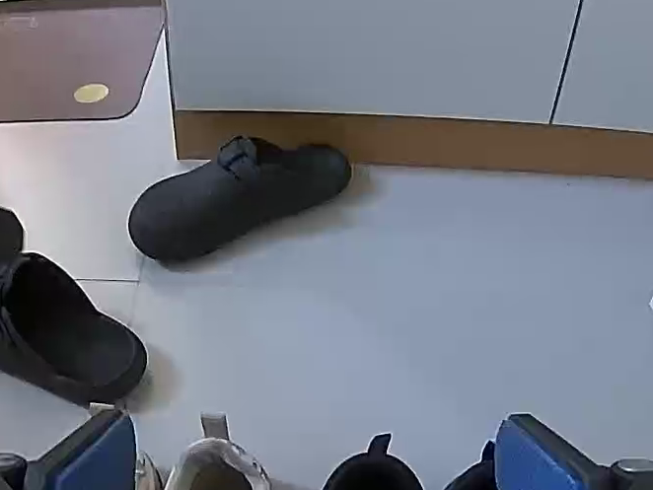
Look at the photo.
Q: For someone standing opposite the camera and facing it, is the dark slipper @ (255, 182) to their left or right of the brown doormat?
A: left
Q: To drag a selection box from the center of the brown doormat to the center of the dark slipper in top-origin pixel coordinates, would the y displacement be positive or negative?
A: positive
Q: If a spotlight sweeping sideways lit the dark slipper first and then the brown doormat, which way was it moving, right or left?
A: left
